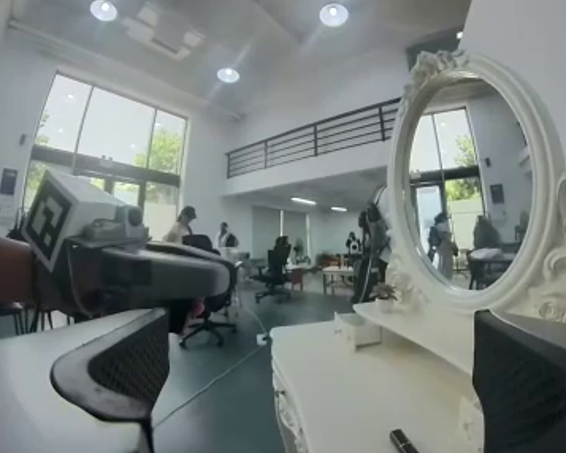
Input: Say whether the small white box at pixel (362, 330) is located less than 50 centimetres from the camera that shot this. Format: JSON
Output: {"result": false}
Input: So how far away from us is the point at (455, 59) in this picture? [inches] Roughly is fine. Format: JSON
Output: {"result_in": 16}
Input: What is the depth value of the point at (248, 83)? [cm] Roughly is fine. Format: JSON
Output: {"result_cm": 474}
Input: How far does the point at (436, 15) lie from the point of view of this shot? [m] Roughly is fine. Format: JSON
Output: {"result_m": 2.75}
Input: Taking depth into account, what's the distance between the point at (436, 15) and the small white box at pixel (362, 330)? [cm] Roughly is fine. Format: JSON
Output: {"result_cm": 521}
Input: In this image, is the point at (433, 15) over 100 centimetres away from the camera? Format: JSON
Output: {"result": true}
